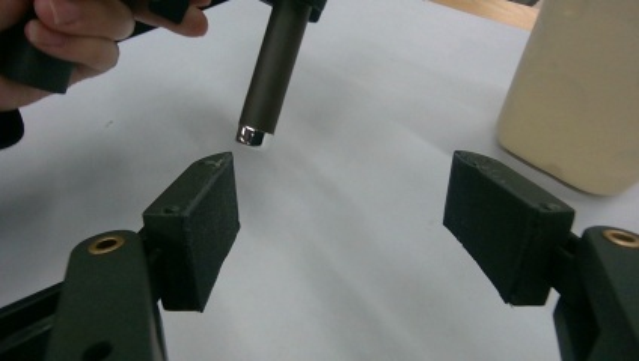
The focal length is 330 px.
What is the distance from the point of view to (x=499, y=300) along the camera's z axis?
16.1cm

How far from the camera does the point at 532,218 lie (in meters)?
0.071

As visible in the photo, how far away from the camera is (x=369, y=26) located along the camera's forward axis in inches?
14.25

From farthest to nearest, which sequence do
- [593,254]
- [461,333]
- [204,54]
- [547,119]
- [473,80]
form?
[204,54] → [473,80] → [547,119] → [461,333] → [593,254]

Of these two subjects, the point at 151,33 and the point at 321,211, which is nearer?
the point at 321,211

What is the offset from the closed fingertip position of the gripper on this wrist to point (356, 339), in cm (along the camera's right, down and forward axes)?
(0.9, 6.9, 4.3)

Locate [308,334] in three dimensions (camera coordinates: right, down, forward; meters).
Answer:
(-0.005, 0.075, 0.159)

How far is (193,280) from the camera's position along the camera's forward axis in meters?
0.073

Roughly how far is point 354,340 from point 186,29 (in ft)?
0.614

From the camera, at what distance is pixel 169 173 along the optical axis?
23.9 centimetres

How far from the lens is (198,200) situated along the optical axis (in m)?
0.075

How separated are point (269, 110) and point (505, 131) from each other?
0.501 feet

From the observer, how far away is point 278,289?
0.175m

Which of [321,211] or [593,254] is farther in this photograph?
[321,211]

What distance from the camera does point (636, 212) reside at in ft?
0.610

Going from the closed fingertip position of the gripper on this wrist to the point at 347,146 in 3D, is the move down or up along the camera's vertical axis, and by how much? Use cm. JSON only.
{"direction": "up", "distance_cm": 3.1}

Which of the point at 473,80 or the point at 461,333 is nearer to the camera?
the point at 461,333

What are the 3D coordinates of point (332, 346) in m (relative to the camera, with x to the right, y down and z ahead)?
(0.006, 0.079, 0.154)

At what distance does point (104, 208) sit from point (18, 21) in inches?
4.71

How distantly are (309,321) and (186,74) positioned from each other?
0.893 feet

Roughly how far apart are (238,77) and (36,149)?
17.9cm

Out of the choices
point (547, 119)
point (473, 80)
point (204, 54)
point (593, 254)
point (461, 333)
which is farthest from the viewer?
point (204, 54)

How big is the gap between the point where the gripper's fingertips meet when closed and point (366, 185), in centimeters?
10.6

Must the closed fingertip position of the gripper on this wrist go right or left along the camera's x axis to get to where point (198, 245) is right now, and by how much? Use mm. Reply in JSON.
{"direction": "left", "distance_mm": 36}

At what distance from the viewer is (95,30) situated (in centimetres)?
15.2

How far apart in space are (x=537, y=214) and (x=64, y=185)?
0.291 m

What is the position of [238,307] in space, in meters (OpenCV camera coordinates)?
(-0.042, 0.067, 0.171)
